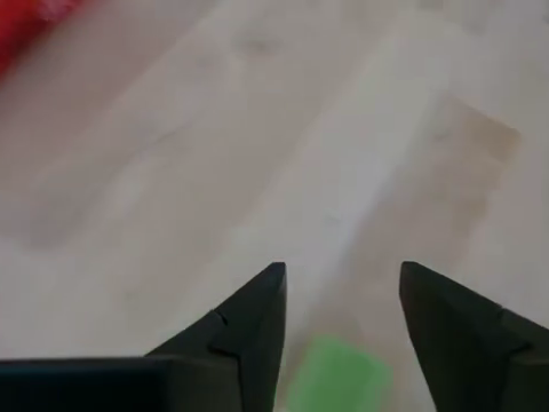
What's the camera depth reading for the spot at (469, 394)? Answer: 6.5cm or so.
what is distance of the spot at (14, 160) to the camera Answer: I'd say 18.5cm.
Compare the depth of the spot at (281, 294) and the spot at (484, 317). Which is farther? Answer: It would be the spot at (281, 294).
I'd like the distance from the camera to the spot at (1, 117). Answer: The spot at (1, 117) sits about 19.4cm away.
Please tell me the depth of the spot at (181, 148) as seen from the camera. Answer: That's 18.6cm.
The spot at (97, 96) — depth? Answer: Estimated at 19.8cm.
